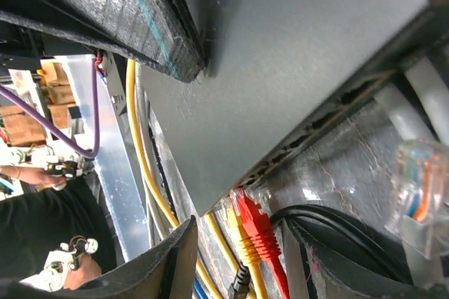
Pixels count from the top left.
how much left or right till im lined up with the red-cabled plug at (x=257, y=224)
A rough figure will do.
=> 8 mm to the right, more or less.
